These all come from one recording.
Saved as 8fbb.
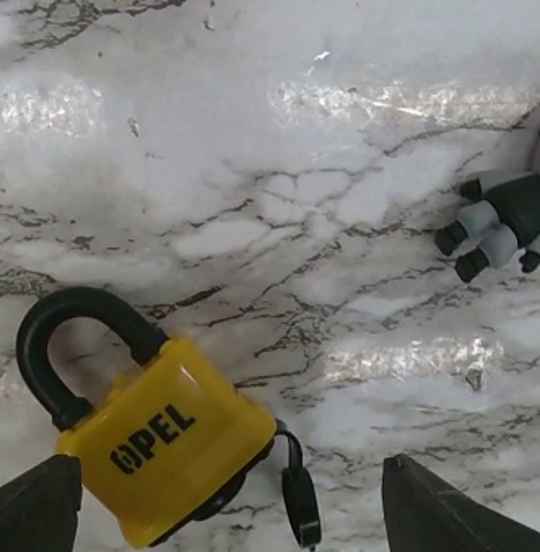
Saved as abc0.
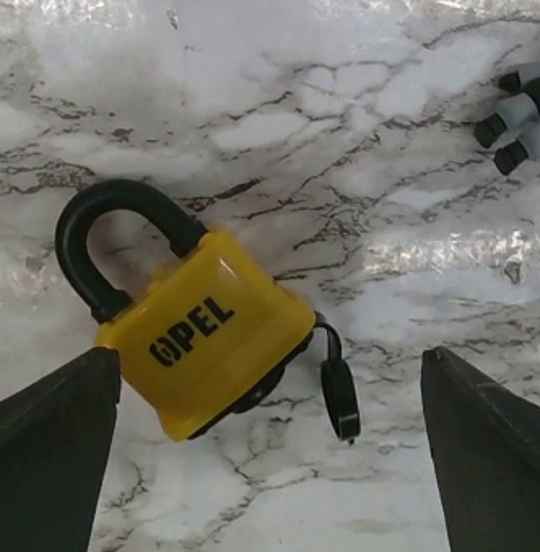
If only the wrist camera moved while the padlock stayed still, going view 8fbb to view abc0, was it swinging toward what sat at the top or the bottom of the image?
The bottom
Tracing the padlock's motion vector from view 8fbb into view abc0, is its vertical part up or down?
Up
